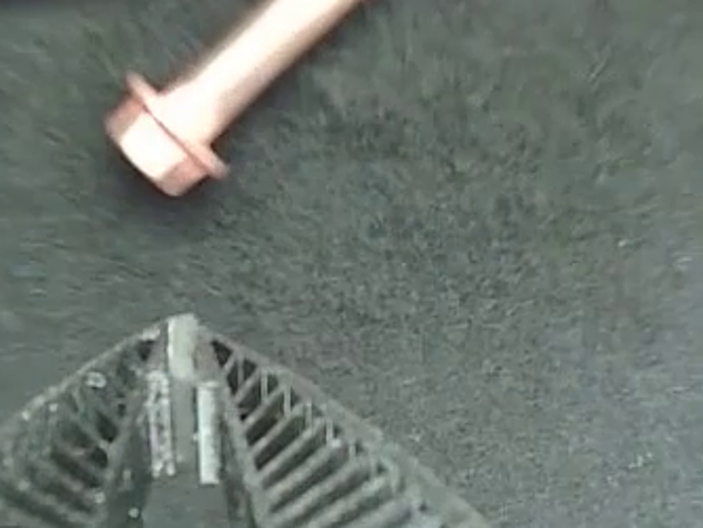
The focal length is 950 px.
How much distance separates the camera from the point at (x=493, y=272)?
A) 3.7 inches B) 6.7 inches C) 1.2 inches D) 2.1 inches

B)

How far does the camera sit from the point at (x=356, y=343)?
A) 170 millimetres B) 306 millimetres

A)

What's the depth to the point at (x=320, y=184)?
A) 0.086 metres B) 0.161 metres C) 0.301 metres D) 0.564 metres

B)

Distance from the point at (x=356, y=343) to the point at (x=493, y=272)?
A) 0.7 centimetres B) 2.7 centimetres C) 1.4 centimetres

B)

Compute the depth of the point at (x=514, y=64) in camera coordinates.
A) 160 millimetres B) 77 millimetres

A)

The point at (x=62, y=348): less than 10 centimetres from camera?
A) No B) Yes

A)

